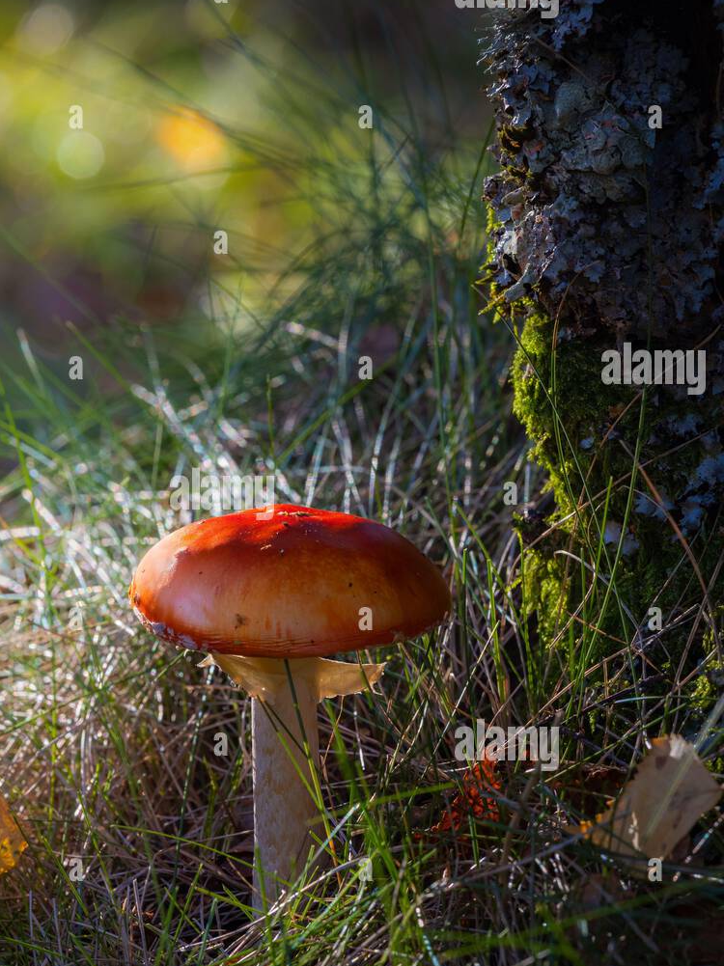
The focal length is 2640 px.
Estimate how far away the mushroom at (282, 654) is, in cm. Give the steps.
Endpoints: (159, 540), (298, 878)
True size ≈ 9.7 cm
Apparent size = sqrt((298 - 159)^2 + (878 - 540)^2) = 365 px
Distance from the camera = focal length * true size / apparent size = 2640 * 9.7 / 365 = 70.2 cm
